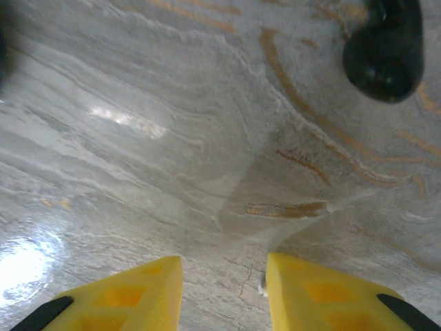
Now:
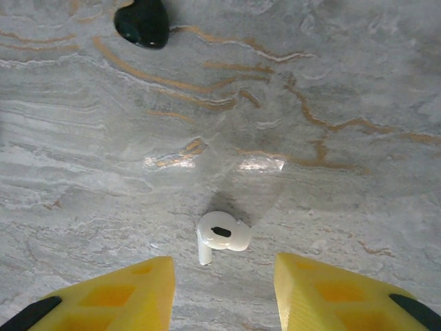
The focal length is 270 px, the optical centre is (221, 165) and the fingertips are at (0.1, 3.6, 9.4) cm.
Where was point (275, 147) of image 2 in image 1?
[405, 241]
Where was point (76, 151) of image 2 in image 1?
[135, 156]
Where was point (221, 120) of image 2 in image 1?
[367, 195]
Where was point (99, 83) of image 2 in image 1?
[233, 90]
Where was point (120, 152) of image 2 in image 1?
[204, 181]
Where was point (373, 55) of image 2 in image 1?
out of view
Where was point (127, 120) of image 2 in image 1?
[242, 149]
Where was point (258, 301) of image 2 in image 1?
out of view
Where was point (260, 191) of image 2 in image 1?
[353, 272]
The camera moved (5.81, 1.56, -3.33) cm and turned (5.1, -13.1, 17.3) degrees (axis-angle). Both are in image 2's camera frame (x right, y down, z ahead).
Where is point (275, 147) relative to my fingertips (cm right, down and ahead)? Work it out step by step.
Same point in image 1: (405, 241)
Lens distortion: small
With the camera's turn undone = (405, 241) rotated by (-5.1, 13.1, -17.3) degrees = (544, 203)
Parallax in x = 544 - 275 = 269 px
Pixels from centre = 544 - 221 = 323 px
Depth = (focal length · move right - pixels from centre · move ahead) / parallax = (270 · 5.81 - 323 · (-3.33)) / 269 = (1568.7 - (-1075.59)) / 269 = 2644.29 / 269 = 9.8 cm
Right of the camera = (x - centre x) · depth / focal length = (275 - 221) · 9.8 / 270 = 2.0 cm
Down from the camera = (y - centre y) · depth / focal length = (147 - 165) · 9.8 / 270 = -0.7 cm
From the fingertips = (right, down, depth) - fingertips = (2.0, -0.7, 9.8) - (0.1, 3.6, 9.4) = (1.9, -4.3, 0.4) cm
Is that point where the fingertips would close? no
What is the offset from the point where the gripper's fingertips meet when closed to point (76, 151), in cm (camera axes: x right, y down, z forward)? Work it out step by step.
Same point in image 1: (135, 156)
Lens distortion: small
With the camera's turn undone = (135, 156) rotated by (-5.1, 13.1, -17.3) degrees = (203, 196)
Parallax in x = 203 - 76 = 127 px
Pixels from centre = 203 - 221 = -18 px
Depth = (focal length · move right - pixels from centre · move ahead) / parallax = (270 · 5.81 - (-18) · (-3.33)) / 127 = (1568.7 - 59.94) / 127 = 1508.76 / 127 = 11.9 cm
Right of the camera = (x - centre x) · depth / focal length = (76 - 221) · 11.9 / 270 = -6.4 cm
Down from the camera = (y - centre y) · depth / focal length = (151 - 165) · 11.9 / 270 = -0.6 cm
From the fingertips = (right, down, depth) - fingertips = (-6.4, -0.6, 11.9) - (0.1, 3.6, 9.4) = (-6.5, -4.2, 2.5) cm
Is that point where the fingertips would close? no
